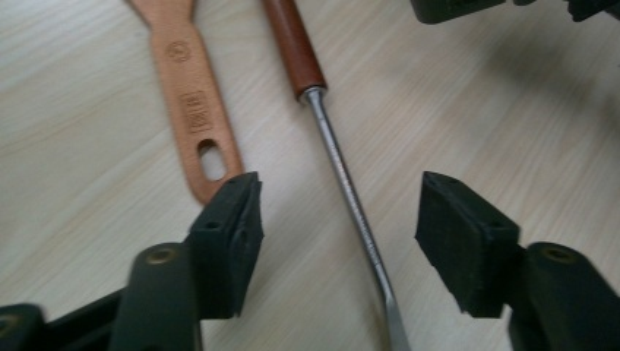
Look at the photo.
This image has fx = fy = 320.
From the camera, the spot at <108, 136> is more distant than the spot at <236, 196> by 2 in.
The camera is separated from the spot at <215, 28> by 7 in.
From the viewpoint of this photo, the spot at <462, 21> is 8 in away.
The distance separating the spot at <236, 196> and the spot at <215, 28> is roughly 5 in.
